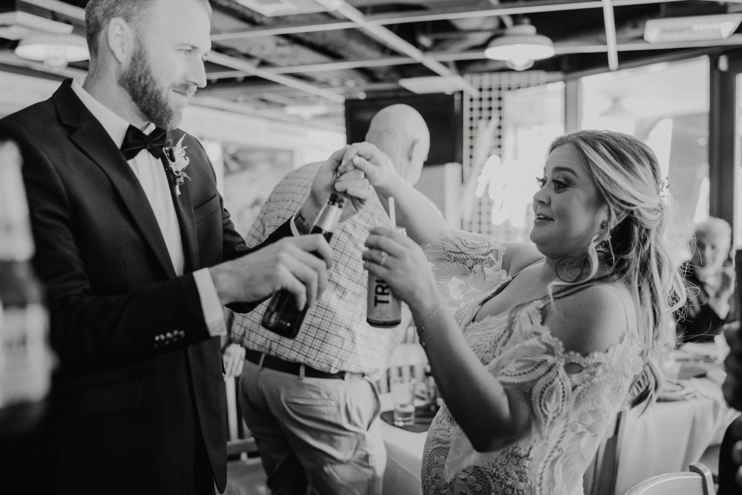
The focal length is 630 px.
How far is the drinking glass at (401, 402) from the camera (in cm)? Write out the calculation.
Edges: (402, 377), (403, 426)
True size ≈ 21.5 cm
Size in pixels = √((403 - 402)² + (426 - 377)²) = 49 px
Distance from the camera = focal length × true size / size in pixels = 630 × 21.5 / 49 = 276.4 cm
